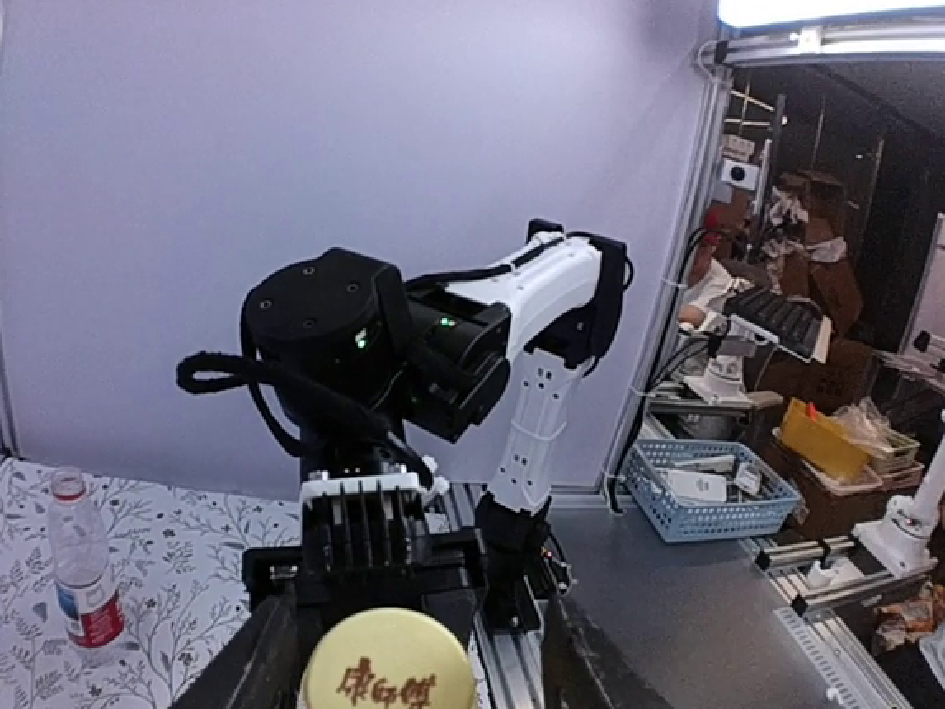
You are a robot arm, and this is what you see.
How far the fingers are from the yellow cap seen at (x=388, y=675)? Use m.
About 0.012 m.
